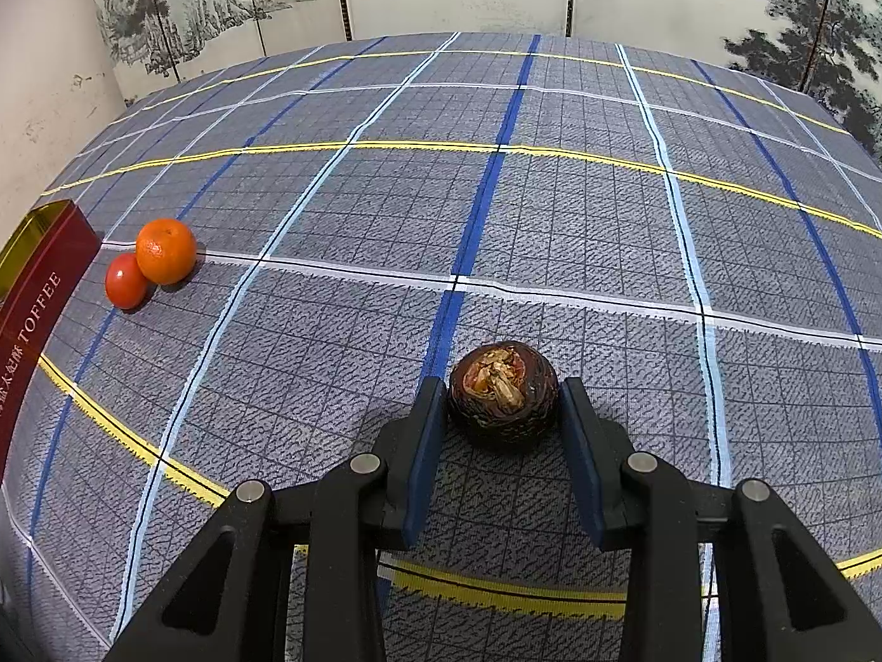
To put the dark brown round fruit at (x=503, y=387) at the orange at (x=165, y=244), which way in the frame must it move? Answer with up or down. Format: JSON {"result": "up"}
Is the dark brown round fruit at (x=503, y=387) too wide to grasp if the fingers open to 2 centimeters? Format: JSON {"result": true}
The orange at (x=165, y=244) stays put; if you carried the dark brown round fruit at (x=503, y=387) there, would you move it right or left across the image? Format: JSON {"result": "left"}
